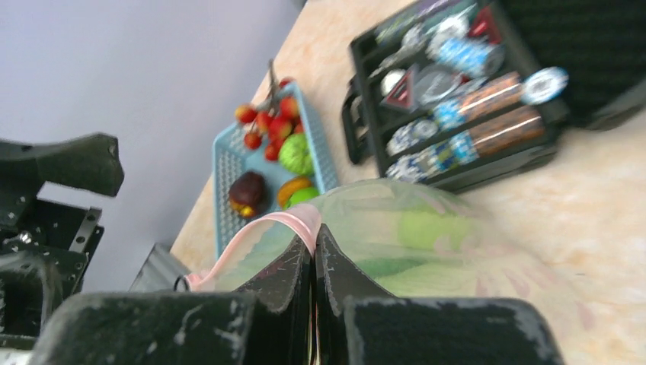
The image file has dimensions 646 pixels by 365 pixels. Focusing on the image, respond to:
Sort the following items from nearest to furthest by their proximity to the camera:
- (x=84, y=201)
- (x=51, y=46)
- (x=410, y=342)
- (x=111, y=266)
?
(x=410, y=342) → (x=51, y=46) → (x=84, y=201) → (x=111, y=266)

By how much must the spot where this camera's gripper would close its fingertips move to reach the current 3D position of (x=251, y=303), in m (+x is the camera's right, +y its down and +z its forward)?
(-0.004, -0.008, -0.115)

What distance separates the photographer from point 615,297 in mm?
308

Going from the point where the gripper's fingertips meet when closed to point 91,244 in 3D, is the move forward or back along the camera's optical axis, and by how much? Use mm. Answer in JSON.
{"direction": "forward", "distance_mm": 113}

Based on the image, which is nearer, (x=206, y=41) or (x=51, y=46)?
(x=51, y=46)

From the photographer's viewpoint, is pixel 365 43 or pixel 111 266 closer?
pixel 365 43

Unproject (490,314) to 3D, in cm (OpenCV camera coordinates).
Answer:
(1.7, 1.3, 3.3)

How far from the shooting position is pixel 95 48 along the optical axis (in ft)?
1.955

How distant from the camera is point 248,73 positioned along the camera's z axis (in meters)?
0.837

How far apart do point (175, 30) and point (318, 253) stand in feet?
2.433

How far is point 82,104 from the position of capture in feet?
1.979

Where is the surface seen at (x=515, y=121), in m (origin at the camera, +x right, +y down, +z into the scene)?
(0.210, -0.069, 0.357)

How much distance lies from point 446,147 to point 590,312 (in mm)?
216

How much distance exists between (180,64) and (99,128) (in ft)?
0.699

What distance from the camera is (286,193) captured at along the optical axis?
1.760ft

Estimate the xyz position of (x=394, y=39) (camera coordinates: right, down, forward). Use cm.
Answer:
(11.6, -23.4, 52.8)

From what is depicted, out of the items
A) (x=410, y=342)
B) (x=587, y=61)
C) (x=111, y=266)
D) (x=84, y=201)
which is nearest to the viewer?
(x=410, y=342)

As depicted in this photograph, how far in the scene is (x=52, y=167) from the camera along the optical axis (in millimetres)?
236

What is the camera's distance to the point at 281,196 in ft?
1.773

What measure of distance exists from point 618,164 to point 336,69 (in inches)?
18.67

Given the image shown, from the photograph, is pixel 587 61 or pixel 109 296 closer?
pixel 109 296

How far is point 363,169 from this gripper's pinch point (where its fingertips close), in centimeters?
38.4

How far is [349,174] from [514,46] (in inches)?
11.10

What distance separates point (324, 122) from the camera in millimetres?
617

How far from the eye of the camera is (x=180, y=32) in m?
0.694

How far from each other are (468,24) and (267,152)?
38.0 cm

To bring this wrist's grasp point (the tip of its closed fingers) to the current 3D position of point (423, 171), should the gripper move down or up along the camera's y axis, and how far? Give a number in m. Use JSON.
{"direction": "up", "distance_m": 0.037}
